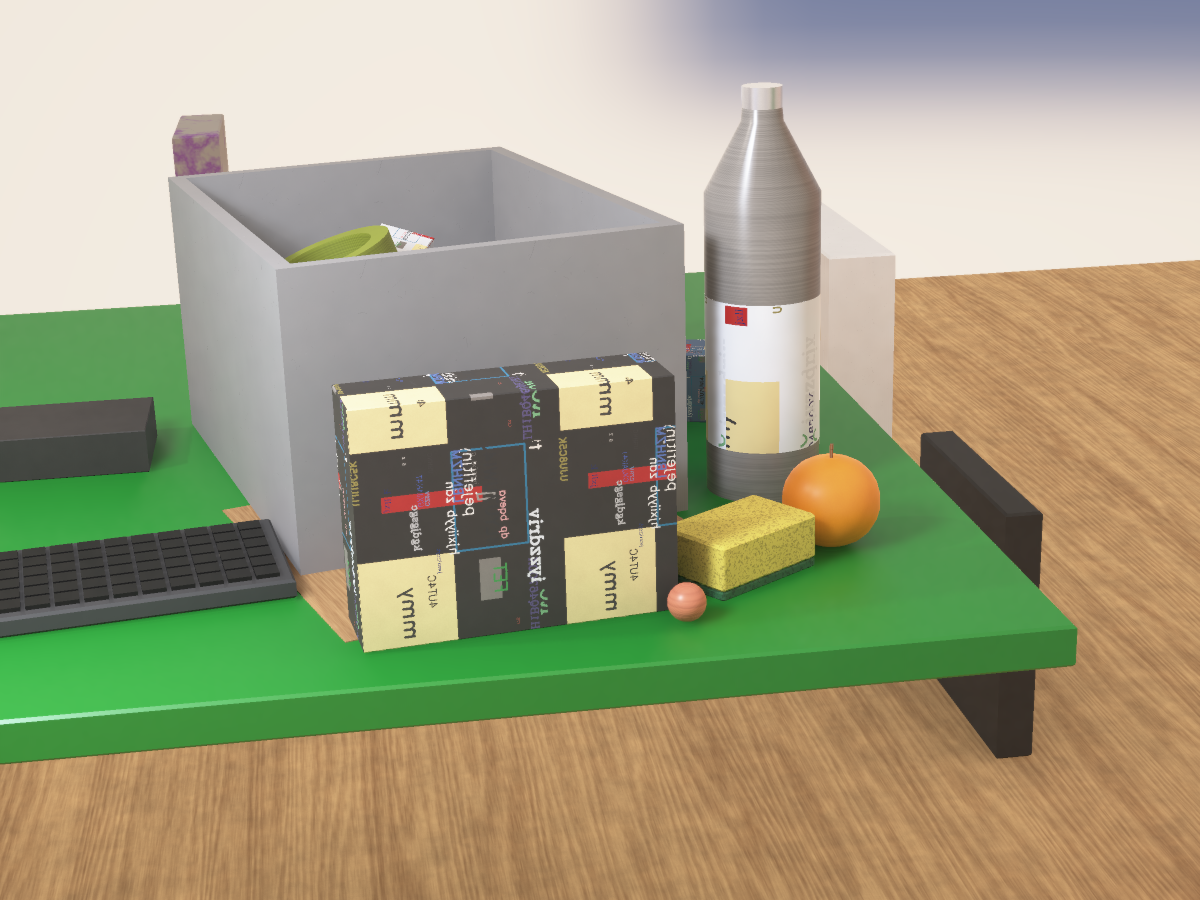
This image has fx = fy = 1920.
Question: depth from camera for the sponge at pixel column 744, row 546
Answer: approximately 1.29 meters

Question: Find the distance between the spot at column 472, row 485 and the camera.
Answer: approximately 1.21 meters

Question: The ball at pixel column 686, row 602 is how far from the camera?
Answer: approximately 1.24 meters

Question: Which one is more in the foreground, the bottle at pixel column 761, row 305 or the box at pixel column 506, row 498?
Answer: the box

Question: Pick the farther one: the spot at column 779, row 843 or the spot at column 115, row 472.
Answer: the spot at column 779, row 843

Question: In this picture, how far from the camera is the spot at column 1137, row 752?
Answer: approximately 3.08 meters

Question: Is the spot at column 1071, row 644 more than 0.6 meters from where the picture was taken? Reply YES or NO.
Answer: YES

